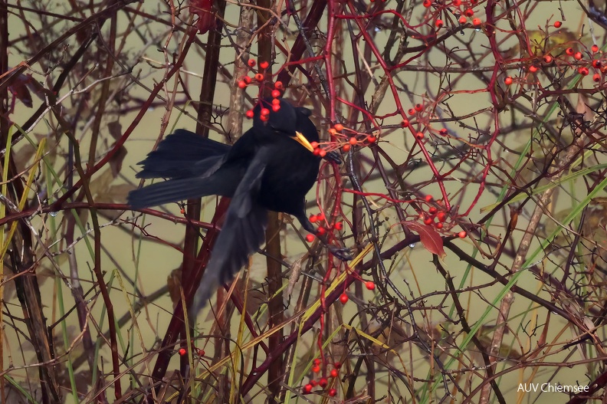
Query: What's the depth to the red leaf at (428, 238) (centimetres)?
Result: 95.2 centimetres
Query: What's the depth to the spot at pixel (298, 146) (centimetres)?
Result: 87.0 centimetres
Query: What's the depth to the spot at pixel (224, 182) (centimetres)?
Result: 87.5 centimetres
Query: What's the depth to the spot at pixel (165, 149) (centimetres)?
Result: 93.7 centimetres
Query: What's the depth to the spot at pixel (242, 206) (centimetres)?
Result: 82.9 centimetres
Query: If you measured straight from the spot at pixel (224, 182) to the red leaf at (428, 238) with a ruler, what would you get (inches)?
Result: 8.3 inches
